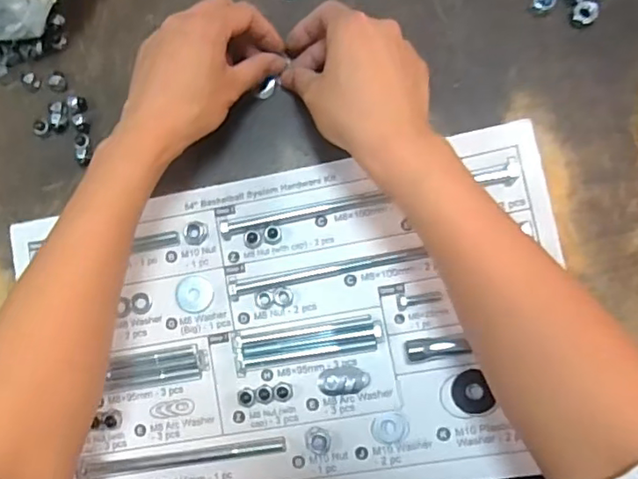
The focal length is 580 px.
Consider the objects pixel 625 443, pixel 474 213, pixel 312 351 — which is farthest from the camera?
pixel 312 351

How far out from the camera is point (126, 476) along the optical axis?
0.406 m

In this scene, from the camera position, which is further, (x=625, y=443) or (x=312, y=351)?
(x=312, y=351)

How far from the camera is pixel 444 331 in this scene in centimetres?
42.1

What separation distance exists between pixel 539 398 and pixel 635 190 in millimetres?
196

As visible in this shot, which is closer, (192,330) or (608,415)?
(608,415)

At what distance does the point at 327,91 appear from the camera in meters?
0.384

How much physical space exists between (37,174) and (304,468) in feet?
1.021

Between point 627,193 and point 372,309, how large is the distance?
0.640 feet

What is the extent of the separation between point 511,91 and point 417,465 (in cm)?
27.9

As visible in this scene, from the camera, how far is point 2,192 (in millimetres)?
451

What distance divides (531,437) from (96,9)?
1.460 feet

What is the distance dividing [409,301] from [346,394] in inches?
3.14

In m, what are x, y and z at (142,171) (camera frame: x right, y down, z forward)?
(-0.113, -0.043, 0.362)

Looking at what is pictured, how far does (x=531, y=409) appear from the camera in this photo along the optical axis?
0.335 meters

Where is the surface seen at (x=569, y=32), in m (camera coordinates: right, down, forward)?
(0.178, -0.149, 0.462)

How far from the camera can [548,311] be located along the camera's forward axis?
1.069 ft

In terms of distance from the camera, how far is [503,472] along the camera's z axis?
0.408 m

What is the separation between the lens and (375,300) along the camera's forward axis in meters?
0.429

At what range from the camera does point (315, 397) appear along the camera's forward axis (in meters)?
0.418

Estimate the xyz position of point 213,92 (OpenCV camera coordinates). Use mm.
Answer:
(-72, -99, 393)

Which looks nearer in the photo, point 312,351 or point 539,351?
point 539,351

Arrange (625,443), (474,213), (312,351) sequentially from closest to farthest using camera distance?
1. (625,443)
2. (474,213)
3. (312,351)
